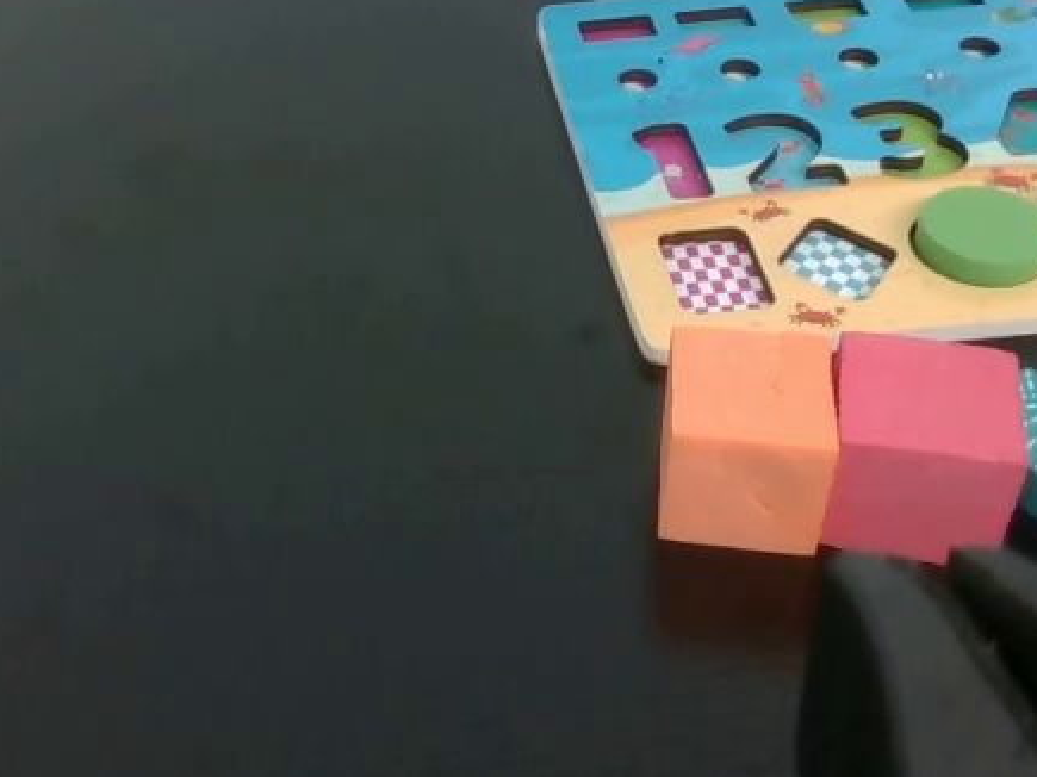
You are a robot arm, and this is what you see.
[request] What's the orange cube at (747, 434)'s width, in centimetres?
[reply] 3.8 cm.
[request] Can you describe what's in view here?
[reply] Two blocks, one orange and one pinkish red, sit side by side on a dark surface. Behind them is a colourful beach-themed puzzle board with number cutouts and a green round piece on it. Dark, blurry gripper fingers show at the lower right.
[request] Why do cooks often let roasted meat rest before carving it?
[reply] Resting helps the meat keep more of its juices when it is cut.
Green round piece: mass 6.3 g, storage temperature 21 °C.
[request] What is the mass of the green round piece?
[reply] 6.3 g
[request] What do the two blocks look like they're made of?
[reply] Probably foam
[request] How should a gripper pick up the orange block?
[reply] Grip it gently by its front and back faces, since the pinkish red block is right up against one side.
